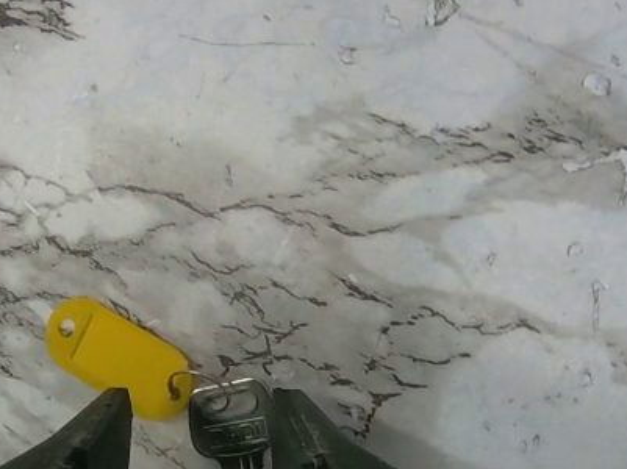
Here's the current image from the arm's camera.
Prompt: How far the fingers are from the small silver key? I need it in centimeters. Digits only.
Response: 2.2

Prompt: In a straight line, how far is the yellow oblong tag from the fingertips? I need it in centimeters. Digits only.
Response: 4.4

